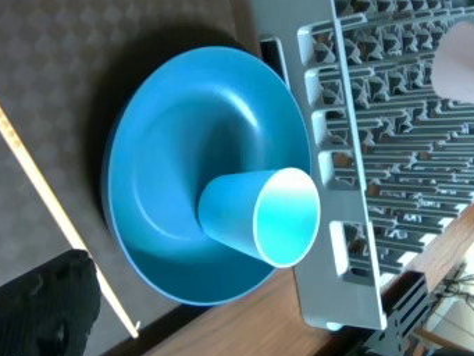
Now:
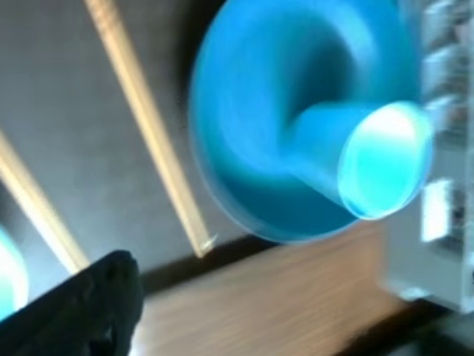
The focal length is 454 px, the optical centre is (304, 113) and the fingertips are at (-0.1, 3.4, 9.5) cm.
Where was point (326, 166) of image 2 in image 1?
[241, 225]
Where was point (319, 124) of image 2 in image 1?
[227, 190]
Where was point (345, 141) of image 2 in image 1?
[255, 200]
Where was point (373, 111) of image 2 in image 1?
[274, 175]
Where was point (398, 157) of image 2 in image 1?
[302, 207]
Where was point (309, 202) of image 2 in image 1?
[230, 263]
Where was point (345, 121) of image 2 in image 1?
[252, 183]
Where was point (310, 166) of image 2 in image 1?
[226, 229]
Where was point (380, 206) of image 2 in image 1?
[293, 254]
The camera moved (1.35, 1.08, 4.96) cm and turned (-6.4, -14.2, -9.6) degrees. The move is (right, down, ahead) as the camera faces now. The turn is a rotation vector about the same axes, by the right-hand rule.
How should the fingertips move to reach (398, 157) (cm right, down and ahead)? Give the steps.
Same point in image 1: (302, 207)
Lens distortion: small
With the camera's turn undone = (302, 207) rotated by (6.4, 14.2, 9.6) degrees = (404, 165)
Shift in y = 165 - 157 = 8 px, too small to triangulate
Depth by eye: about 33.0 cm
Right of the camera = (x - centre x) * depth / focal length = (398 - 304) * 33.0 / 454 = 6.8 cm
Down from the camera = (y - centre y) * depth / focal length = (157 - 113) * 33.0 / 454 = 3.2 cm
From the fingertips = (right, down, depth) - fingertips = (6.8, 3.2, 33.0) - (-0.1, 3.4, 9.5) = (6.9, -0.2, 23.5) cm
Would the fingertips close on that exact spot? no
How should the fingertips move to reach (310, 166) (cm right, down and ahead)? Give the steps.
Same point in image 1: (226, 229)
Lens distortion: small
With the camera's turn undone = (226, 229) rotated by (6.4, 14.2, 9.6) degrees = (326, 170)
Shift in x = 326 - 310 = 16 px
Pixels from centre = 326 - 304 = 22 px
Depth = (focal length * move right - pixels from centre * move ahead) / shift = (454 * 1.35 - 22 * 4.96) / 16 = (612.9 - 109.12) / 16 = 503.78 / 16 = 31.5 cm
Right of the camera = (x - centre x) * depth / focal length = (310 - 304) * 31.5 / 454 = 0.4 cm
Down from the camera = (y - centre y) * depth / focal length = (166 - 113) * 31.5 / 454 = 3.7 cm
From the fingertips = (right, down, depth) - fingertips = (0.4, 3.7, 31.5) - (-0.1, 3.4, 9.5) = (0.5, 0.3, 22.0) cm
Would the fingertips close on that exact spot? no
